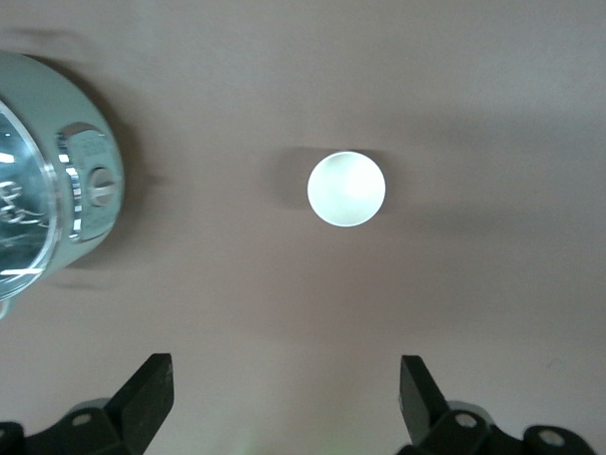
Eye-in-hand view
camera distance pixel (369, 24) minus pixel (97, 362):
-7.0 inches
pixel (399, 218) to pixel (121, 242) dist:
14.3 inches
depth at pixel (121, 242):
20.3 inches
